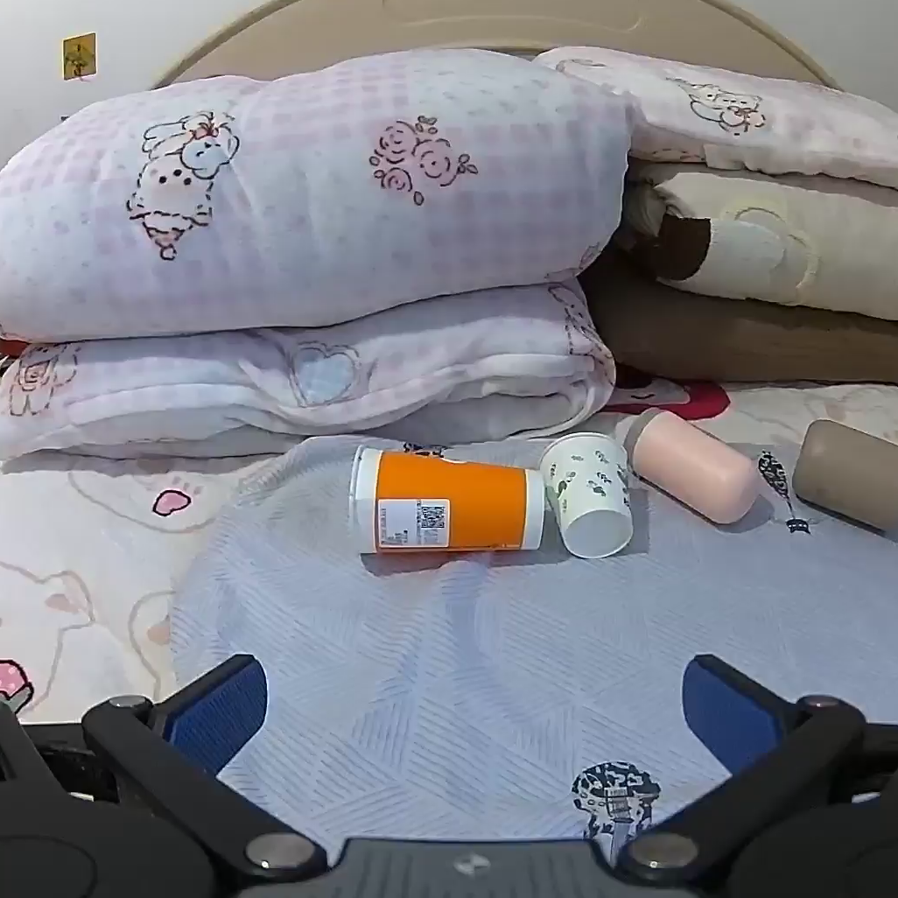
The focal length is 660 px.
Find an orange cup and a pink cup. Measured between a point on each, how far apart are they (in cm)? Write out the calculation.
Orange cup: at (413, 503), depth ≈ 45.0 cm
Pink cup: at (714, 480), depth ≈ 50.0 cm
Gap in the image plane ≈ 23.7 cm
Depth gap = 50.0 - 45.0 = 5.0 cm
Total distance = √(gap in the image plane² + depth gap²) = √(23.7² + 5.0²) = 24.2 cm
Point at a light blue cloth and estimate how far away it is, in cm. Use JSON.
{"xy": [476, 697], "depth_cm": 39.1}
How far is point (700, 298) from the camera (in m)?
0.693
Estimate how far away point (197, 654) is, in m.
0.414
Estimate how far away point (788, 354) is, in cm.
70.7
